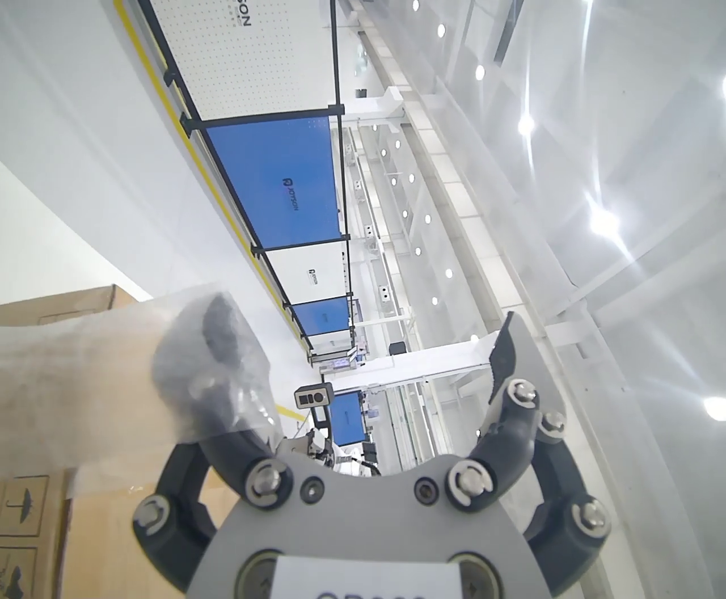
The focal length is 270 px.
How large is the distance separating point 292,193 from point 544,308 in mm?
5083

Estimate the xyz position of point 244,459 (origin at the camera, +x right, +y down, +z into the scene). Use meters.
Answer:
(-0.032, 0.040, 0.066)

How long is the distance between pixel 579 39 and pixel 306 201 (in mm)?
4455

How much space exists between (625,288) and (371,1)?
8992 mm

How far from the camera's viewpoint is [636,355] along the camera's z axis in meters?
3.76

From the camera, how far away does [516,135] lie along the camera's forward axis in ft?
15.80

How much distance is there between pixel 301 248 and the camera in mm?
3308

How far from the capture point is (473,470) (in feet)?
0.20

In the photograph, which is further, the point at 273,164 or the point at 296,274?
the point at 296,274

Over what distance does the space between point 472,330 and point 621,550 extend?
184.83 inches

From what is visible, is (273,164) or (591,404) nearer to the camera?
(273,164)

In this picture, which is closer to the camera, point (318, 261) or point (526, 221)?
point (318, 261)

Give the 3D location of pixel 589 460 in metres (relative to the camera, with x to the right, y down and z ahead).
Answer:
(3.987, 2.940, 4.658)

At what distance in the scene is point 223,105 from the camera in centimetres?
184.7

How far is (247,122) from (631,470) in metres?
6.97

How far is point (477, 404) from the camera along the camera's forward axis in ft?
21.67

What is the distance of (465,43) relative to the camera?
5.18 metres

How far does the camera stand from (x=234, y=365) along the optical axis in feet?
0.28

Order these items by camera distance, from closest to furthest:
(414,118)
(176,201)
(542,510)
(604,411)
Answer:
(542,510), (176,201), (604,411), (414,118)

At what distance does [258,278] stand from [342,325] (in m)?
2.26

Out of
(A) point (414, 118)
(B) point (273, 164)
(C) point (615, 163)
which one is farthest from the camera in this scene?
(A) point (414, 118)

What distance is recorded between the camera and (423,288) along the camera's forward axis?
25.049 feet

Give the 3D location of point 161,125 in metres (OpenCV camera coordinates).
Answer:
(-1.298, -1.080, 1.587)
